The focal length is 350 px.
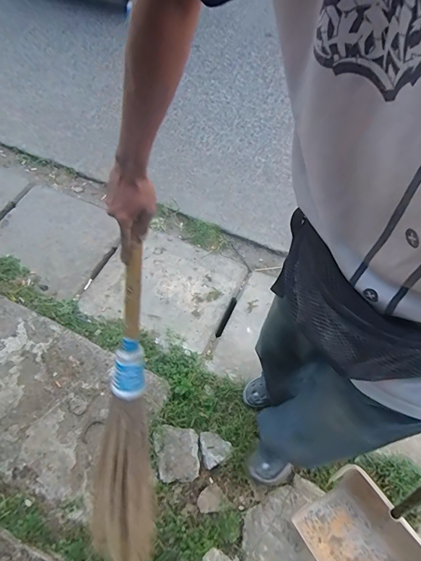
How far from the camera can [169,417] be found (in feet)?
3.799

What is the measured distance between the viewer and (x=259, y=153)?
6.143 ft

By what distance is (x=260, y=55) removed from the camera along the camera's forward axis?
2.322 m

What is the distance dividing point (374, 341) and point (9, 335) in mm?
1341

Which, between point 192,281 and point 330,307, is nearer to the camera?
point 330,307

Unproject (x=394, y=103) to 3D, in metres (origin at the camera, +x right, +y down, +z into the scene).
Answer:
(0.110, -0.106, 0.210)

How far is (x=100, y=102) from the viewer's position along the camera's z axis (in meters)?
2.086

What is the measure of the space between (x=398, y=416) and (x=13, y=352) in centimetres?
125.3

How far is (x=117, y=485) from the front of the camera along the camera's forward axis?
0.729 meters

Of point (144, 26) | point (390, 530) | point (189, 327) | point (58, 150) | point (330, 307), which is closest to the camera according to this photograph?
point (330, 307)

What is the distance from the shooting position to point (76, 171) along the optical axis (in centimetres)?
182.8

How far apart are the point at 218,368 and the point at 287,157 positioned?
46.29 inches

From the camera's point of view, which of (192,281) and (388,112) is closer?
(388,112)

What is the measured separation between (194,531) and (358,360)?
910 millimetres

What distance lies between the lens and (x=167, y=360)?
4.325ft

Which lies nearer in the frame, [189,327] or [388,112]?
[388,112]

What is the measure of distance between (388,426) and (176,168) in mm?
1593

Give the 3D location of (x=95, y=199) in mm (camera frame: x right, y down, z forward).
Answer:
(-569, -398, 1731)

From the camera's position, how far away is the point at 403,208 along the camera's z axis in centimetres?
24.1

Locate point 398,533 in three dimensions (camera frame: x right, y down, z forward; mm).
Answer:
(434, 584, 809)

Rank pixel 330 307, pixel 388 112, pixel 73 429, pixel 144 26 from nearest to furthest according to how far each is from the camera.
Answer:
pixel 388 112, pixel 330 307, pixel 144 26, pixel 73 429

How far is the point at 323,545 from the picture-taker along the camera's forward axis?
0.895m

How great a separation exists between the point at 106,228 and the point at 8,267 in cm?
44.5
